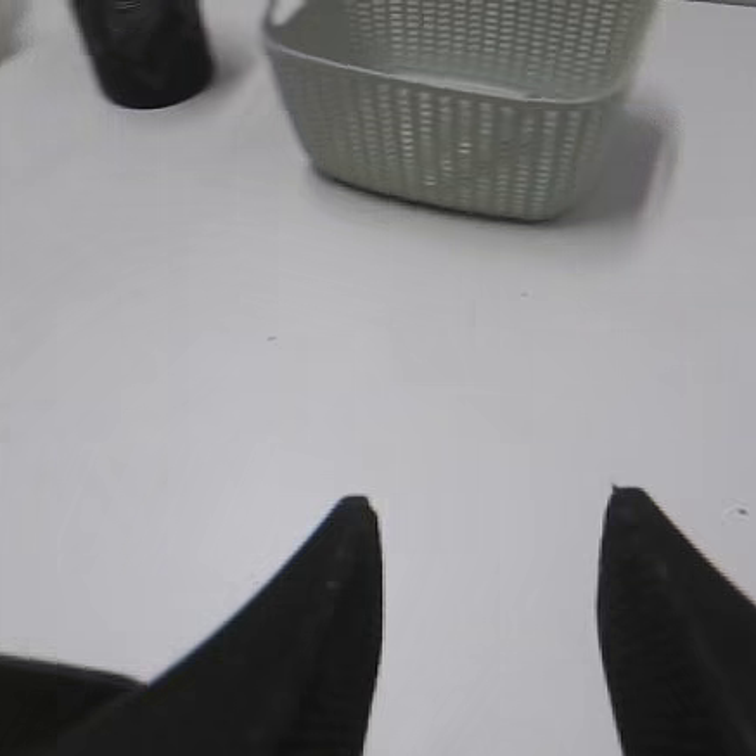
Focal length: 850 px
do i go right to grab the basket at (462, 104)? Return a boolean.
false
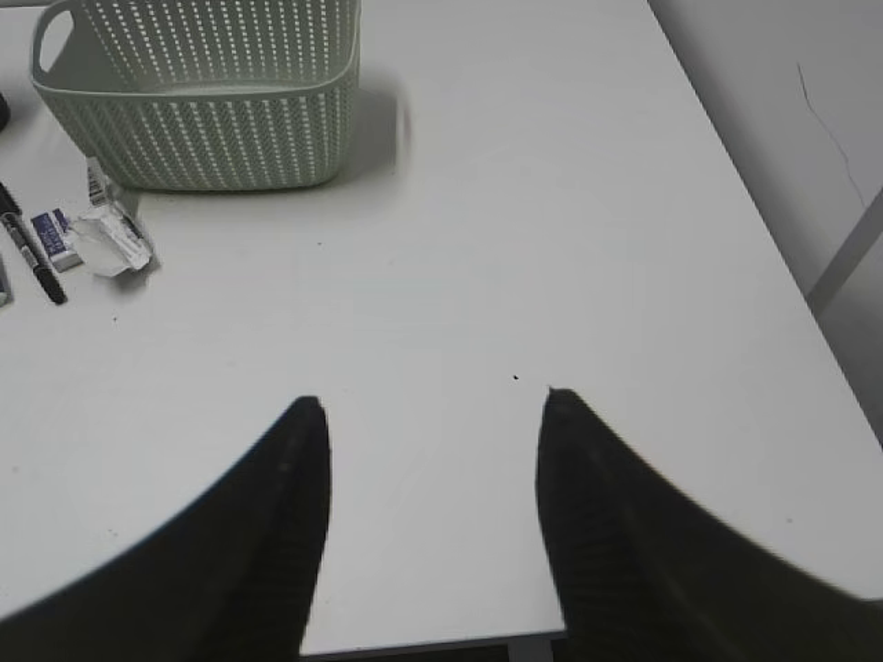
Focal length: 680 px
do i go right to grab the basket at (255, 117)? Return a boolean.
false
